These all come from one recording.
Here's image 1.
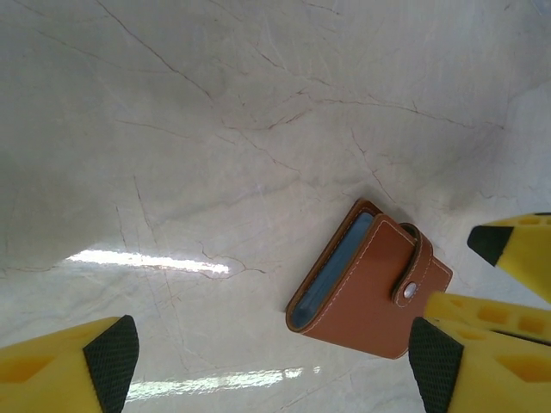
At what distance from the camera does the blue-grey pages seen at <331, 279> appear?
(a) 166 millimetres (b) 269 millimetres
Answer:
(a) 166 millimetres
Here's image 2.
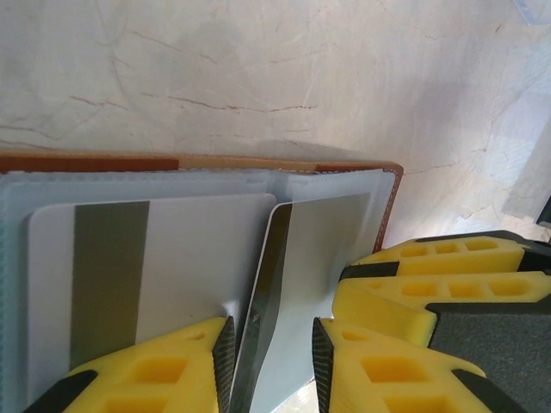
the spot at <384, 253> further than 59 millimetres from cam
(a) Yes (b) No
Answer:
(a) Yes
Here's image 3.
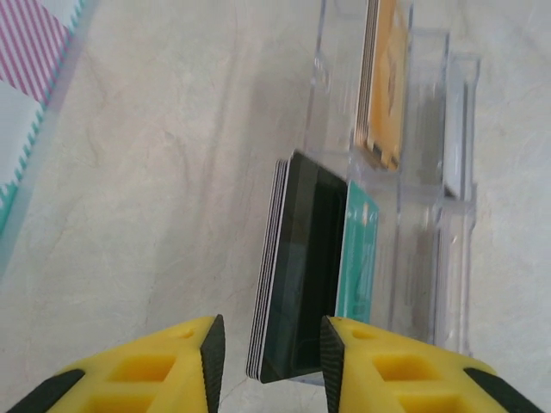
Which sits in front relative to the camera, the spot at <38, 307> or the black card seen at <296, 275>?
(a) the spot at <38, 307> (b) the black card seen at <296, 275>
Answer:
(b) the black card seen at <296, 275>
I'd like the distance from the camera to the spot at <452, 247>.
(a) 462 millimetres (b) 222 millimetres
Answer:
(b) 222 millimetres
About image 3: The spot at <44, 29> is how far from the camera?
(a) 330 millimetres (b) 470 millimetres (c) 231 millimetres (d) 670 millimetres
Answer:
(a) 330 millimetres
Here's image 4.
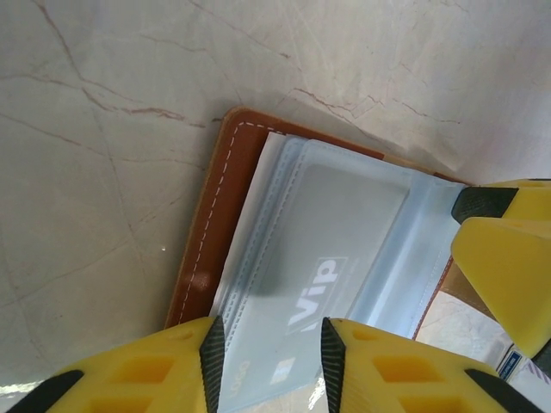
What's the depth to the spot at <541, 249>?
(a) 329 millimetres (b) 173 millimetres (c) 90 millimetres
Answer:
(c) 90 millimetres
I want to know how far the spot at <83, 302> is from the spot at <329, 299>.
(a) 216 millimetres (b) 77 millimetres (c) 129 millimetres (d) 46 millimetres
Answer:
(b) 77 millimetres
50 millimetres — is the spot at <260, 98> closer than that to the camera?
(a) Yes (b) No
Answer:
(b) No
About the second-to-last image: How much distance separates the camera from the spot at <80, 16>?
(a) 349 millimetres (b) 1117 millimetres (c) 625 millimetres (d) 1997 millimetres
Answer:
(a) 349 millimetres
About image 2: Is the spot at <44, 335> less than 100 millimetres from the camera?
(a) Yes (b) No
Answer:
(a) Yes
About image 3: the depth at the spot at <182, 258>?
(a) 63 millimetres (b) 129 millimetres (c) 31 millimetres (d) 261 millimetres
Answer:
(d) 261 millimetres
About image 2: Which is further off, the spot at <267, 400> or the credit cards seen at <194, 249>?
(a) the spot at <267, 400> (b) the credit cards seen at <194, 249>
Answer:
(a) the spot at <267, 400>
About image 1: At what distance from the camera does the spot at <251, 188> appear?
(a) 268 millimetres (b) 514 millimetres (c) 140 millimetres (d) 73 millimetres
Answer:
(c) 140 millimetres
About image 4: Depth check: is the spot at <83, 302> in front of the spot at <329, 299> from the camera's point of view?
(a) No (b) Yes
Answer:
(b) Yes
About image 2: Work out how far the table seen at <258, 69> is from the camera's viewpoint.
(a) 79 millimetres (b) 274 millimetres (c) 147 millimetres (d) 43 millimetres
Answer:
(a) 79 millimetres
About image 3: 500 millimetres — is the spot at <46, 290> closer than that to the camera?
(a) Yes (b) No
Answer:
(a) Yes
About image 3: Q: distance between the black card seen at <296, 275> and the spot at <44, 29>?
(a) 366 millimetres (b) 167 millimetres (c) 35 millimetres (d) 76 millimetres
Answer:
(a) 366 millimetres
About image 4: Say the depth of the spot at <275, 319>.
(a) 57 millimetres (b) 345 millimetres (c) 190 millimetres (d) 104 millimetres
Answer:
(d) 104 millimetres
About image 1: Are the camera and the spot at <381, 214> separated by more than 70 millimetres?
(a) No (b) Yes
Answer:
(b) Yes
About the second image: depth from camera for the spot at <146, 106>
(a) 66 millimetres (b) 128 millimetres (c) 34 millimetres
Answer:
(a) 66 millimetres
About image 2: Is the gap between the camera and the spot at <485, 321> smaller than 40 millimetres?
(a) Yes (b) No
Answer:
(b) No
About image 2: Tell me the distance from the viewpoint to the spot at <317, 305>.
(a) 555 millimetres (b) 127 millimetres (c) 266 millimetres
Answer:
(b) 127 millimetres
